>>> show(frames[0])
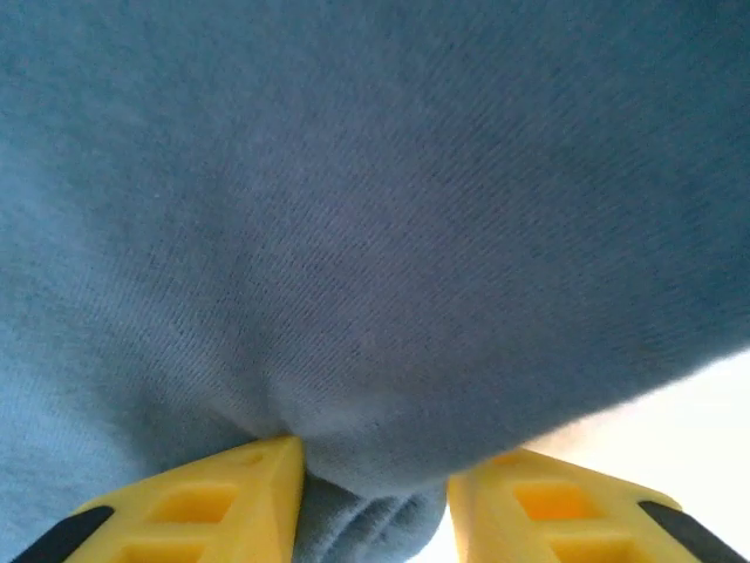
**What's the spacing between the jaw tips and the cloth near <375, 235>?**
Estimated at 48 millimetres.

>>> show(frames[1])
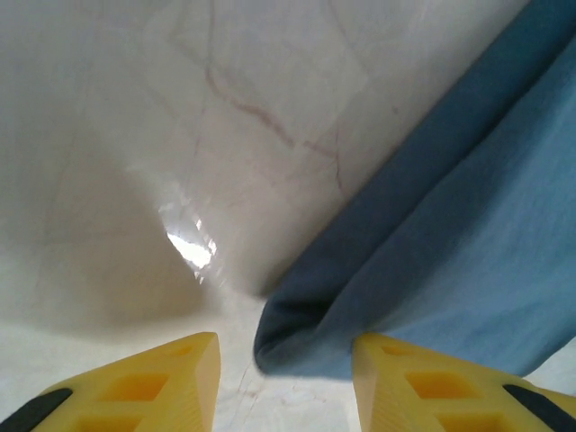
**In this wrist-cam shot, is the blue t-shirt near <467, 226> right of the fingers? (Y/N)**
Y

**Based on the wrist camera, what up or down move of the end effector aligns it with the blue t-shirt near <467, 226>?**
That's 30 millimetres up, gripper frame.

